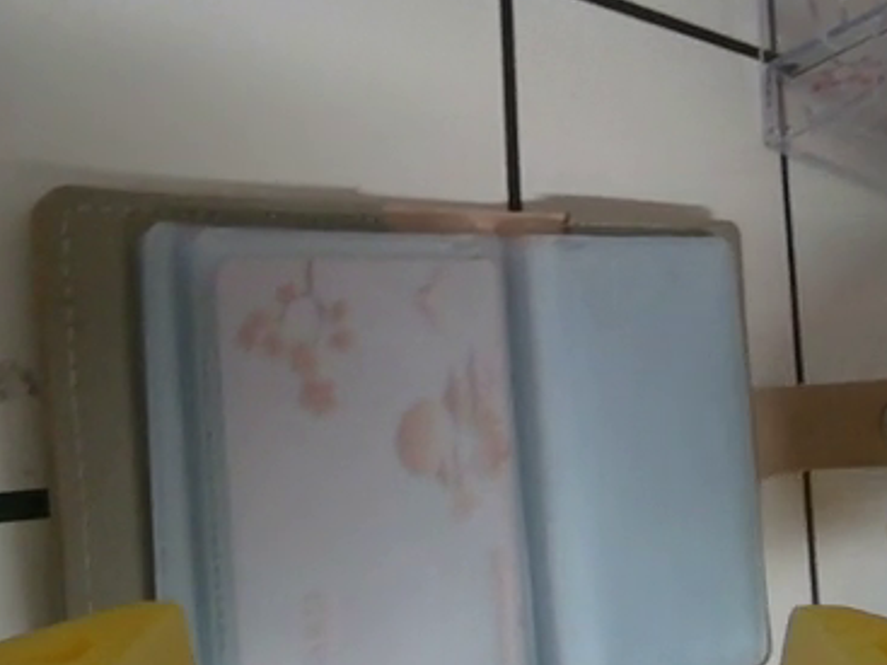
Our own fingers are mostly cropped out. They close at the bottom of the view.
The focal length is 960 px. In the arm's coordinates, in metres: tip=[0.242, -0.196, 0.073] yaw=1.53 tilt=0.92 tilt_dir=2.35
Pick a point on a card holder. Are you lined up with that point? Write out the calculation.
Card holder: pixel (431, 417)
Where the gripper would land if it went straight down: (224, 589)
Gap right in the picture ≈ 0.036 m
Gap up in the picture ≈ 0.024 m
Picture right, in the arm's axes = (cos(yaw), sin(yaw)) = (cos(1.53), sin(1.53)) = (0.041, 0.999)
Picture up, in the arm's axes = (-sin(yaw), cos(yaw)) = (-0.999, 0.041)
Move = gap right × picture right + gap up × picture up = 0.036 × (0.041, 0.999) + 0.024 × (-0.999, 0.041) = (-0.022, 0.037) m
New position = tip + move = (0.242, -0.196) + (-0.022, 0.037) = (0.220, -0.159) m
Distance to move = √((-0.022)² + 0.037²) = 0.043 m
Lined up (within 0.02 m)? 0.043 ≥ 0.02, so no
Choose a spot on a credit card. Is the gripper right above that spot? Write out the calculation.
Credit card: pixel (354, 513)
Where the gripper would land if it went straight down: (224, 589)
Gap right in the picture ≈ 0.022 m
Gap up in the picture ≈ 0.010 m
Picture right, in the arm's axes = (cos(yaw), sin(yaw)) = (cos(1.53), sin(1.53)) = (0.041, 0.999)
Picture up, in the arm's axes = (-sin(yaw), cos(yaw)) = (-0.999, 0.041)
Move = gap right × picture right + gap up × picture up = 0.022 × (0.041, 0.999) + 0.010 × (-0.999, 0.041) = (-0.009, 0.022) m
New position = tip + move = (0.242, -0.196) + (-0.009, 0.022) = (0.233, -0.174) m
Distance to move = √((-0.009)² + 0.022²) = 0.024 m
Lined up (within 0.02 m)? 0.024 ≥ 0.02, so no
